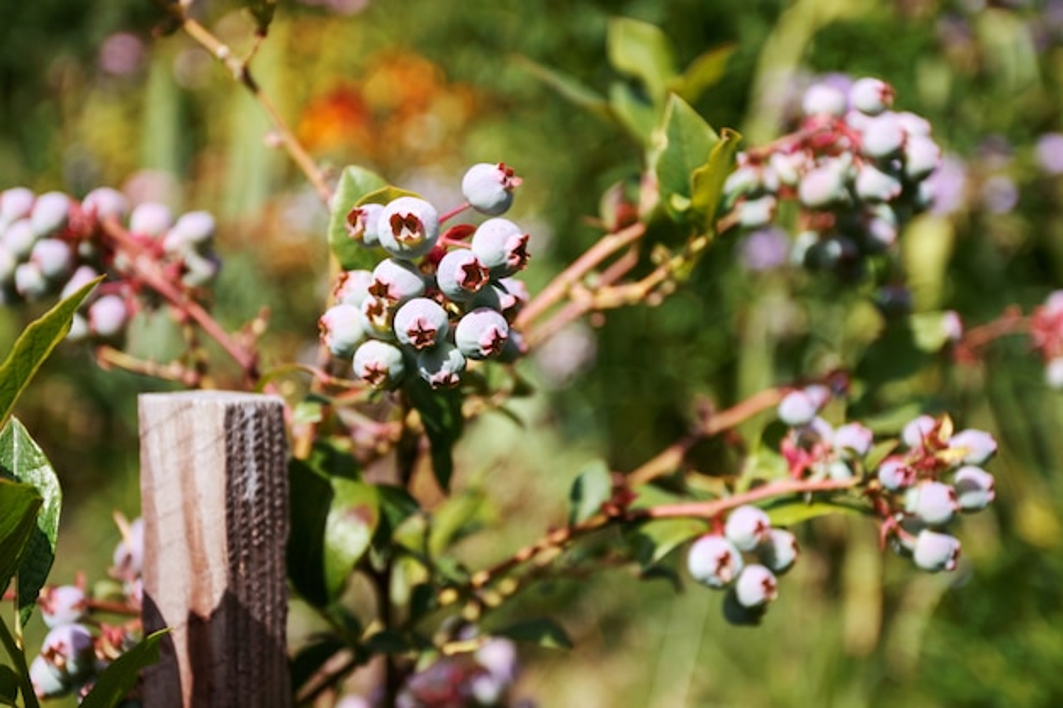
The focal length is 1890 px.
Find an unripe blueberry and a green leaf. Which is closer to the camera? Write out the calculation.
Unripe blueberry: at (408, 228), depth: about 37.4 cm
Green leaf: at (680, 153), depth: about 46.2 cm
Comparison: 37.4 < 46.2
Answer: unripe blueberry
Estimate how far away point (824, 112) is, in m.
0.488
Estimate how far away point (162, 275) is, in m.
0.494
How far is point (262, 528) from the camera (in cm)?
42.6
